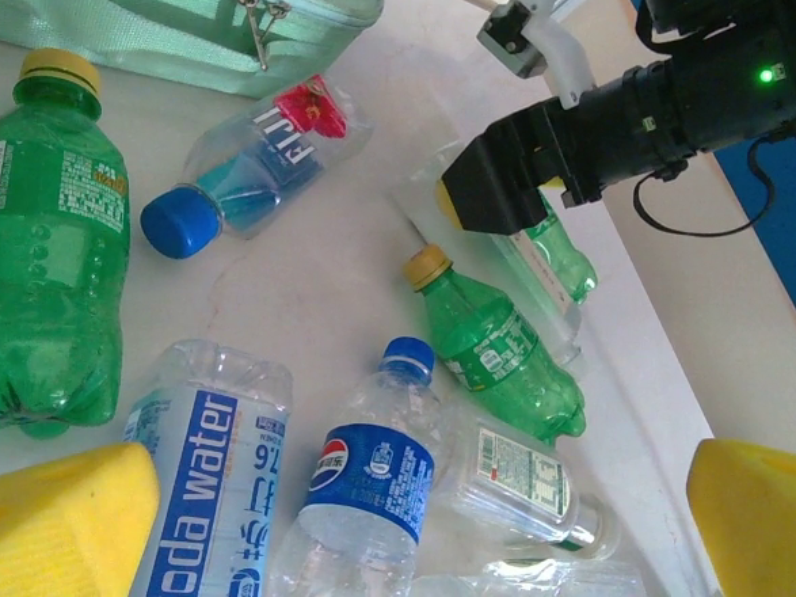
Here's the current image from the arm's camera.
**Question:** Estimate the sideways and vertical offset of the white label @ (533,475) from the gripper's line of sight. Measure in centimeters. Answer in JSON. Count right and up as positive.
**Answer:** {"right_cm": 6.6, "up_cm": -16.0}

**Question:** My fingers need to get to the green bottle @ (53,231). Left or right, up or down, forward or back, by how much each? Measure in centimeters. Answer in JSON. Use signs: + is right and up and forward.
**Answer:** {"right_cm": -12.8, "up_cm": 0.4, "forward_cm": 10.3}

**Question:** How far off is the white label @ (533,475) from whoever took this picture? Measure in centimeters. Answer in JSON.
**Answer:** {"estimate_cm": 29.8}

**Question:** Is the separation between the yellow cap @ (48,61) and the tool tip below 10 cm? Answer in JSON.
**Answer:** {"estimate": false}

